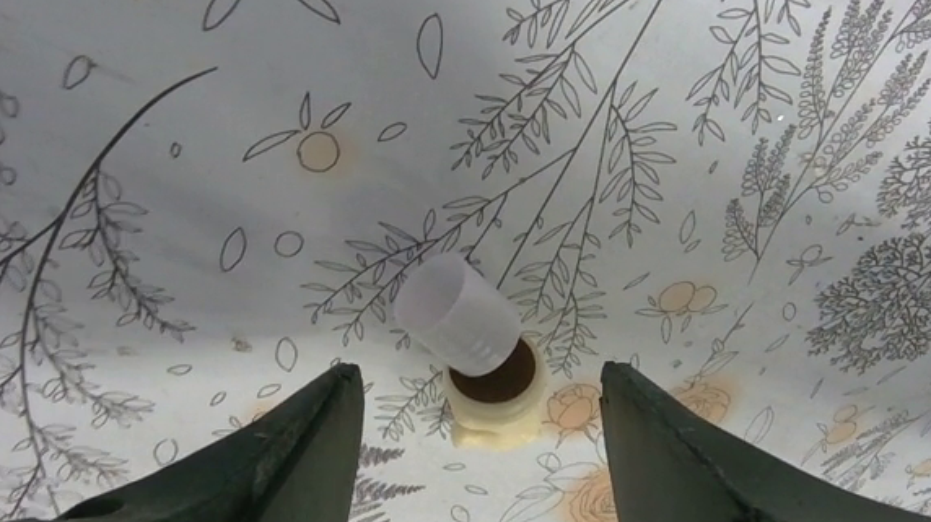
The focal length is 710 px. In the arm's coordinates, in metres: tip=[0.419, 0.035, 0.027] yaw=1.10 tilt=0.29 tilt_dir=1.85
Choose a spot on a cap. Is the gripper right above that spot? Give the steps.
Cap: at (456, 316)
Spot straight below the gripper: (477, 367)
Gap right in the image ≈ -0.004 m
Gap up in the image ≈ 0.015 m
Image right, in the arm's axes = (cos(yaw), sin(yaw)) = (cos(1.10), sin(1.10)) = (0.454, 0.891)
Image up, in the arm's axes = (-sin(yaw), cos(yaw)) = (-0.891, 0.454)
Move = gap right × image right + gap up × image up = -0.004 × (0.454, 0.891) + 0.015 × (-0.891, 0.454) = (-0.015, 0.003) m
Goal = tip + move = (0.419, 0.035) + (-0.015, 0.003) = (0.404, 0.038) m
Distance to move = √((-0.015)² + 0.003²) = 0.015 m
Lined up (within 0.02 m)? 0.015 < 0.02, so yes
